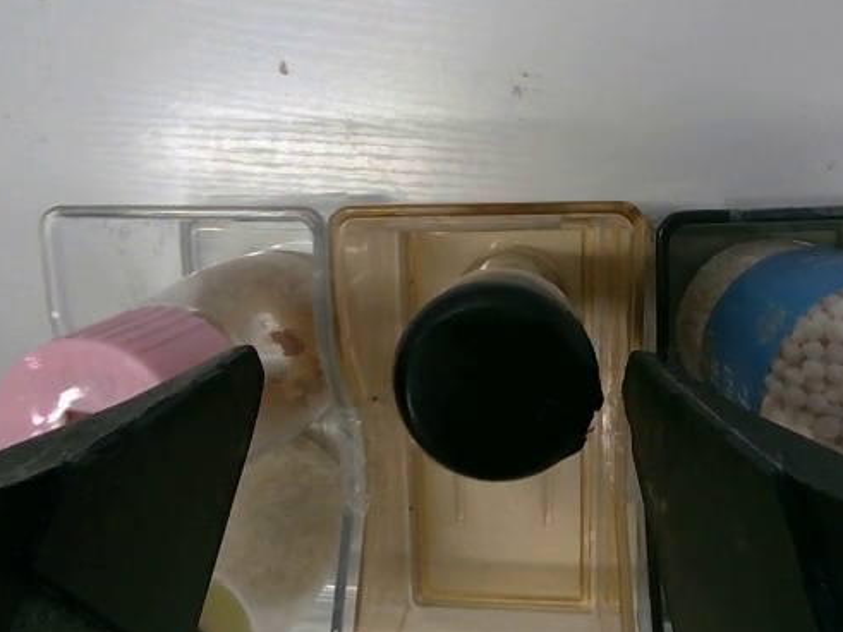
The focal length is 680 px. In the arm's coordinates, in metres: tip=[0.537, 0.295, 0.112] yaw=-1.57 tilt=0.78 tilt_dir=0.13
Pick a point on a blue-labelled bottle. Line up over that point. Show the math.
Blue-labelled bottle: pixel (794, 322)
Going straight down, the gripper lands at: (439, 363)
Offset right in the picture ≈ 0.074 m
Offset up in the picture ≈ 0.011 m
Picture right, in the arm's axes = (cos(yaw), sin(yaw)) = (cos(-1.57), sin(-1.57)) = (0.001, -1.000)
Picture up, in the arm's axes = (-sin(yaw), cos(yaw)) = (1.000, 0.001)
Move = offset right × picture right + offset up × picture up = 0.074 × (0.001, -1.000) + 0.011 × (1.000, 0.001) = (0.011, -0.074) m
Goal = tip + move = (0.537, 0.295) + (0.011, -0.074) = (0.548, 0.221) m
Distance to move = √(0.011² + (-0.074)²) = 0.075 m
Lined up already (within 0.02 m)? 0.075 ≥ 0.02, so no
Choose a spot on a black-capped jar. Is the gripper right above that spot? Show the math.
Black-capped jar: pixel (497, 378)
Going straight down, the gripper lands at: (439, 363)
Offset right in the picture ≈ 0.014 m
Offset up in the picture ≈ 0.001 m
Picture right, in the arm's axes = (cos(yaw), sin(yaw)) = (cos(-1.57), sin(-1.57)) = (0.001, -1.000)
Picture up, in the arm's axes = (-sin(yaw), cos(yaw)) = (1.000, 0.001)
Move = offset right × picture right + offset up × picture up = 0.014 × (0.001, -1.000) + 0.001 × (1.000, 0.001) = (0.001, -0.014) m
Goal = tip + move = (0.537, 0.295) + (0.001, -0.014) = (0.538, 0.281) m
Distance to move = √(0.001² + (-0.014)²) = 0.014 m
Lined up (within 0.02 m)? 0.014 < 0.02, so yes
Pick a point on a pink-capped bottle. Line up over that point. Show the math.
Pink-capped bottle: pixel (115, 373)
Going straight down, the gripper lands at: (439, 363)
Offset right in the picture ≈ -0.062 m
Offset up in the picture ≈ 0.001 m
Picture right, in the arm's axes = (cos(yaw), sin(yaw)) = (cos(-1.57), sin(-1.57)) = (0.001, -1.000)
Picture up, in the arm's axes = (-sin(yaw), cos(yaw)) = (1.000, 0.001)
Move = offset right × picture right + offset up × picture up = -0.062 × (0.001, -1.000) + 0.001 × (1.000, 0.001) = (0.001, 0.062) m
Goal = tip + move = (0.537, 0.295) + (0.001, 0.062) = (0.538, 0.357) m
Distance to move = √(0.001² + 0.062²) = 0.062 m
Lined up already (within 0.02 m)? 0.062 ≥ 0.02, so no
